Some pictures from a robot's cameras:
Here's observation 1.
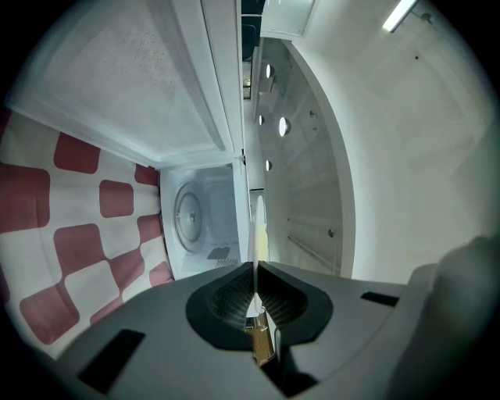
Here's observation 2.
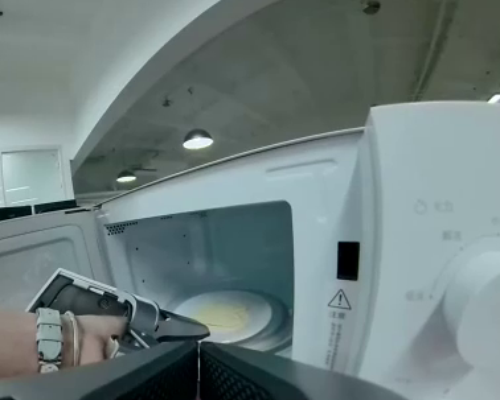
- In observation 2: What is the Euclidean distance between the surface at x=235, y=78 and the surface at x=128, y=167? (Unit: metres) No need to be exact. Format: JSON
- {"estimate_m": 3.8}
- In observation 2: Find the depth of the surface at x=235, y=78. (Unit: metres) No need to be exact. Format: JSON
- {"estimate_m": 3.3}
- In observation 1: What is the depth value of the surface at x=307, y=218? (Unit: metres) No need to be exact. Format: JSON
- {"estimate_m": 4.0}
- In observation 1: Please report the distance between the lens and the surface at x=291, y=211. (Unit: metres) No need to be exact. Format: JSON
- {"estimate_m": 5.1}
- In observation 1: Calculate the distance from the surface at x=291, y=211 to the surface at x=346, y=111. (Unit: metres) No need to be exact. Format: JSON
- {"estimate_m": 4.4}
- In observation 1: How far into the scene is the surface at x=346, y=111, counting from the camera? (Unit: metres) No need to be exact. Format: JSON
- {"estimate_m": 1.1}
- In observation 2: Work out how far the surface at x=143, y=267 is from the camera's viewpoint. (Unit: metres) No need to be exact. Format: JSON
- {"estimate_m": 0.3}
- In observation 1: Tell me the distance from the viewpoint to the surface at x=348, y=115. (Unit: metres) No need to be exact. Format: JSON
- {"estimate_m": 1.1}
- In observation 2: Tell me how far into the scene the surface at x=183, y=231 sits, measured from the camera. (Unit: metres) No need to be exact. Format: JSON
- {"estimate_m": 0.4}
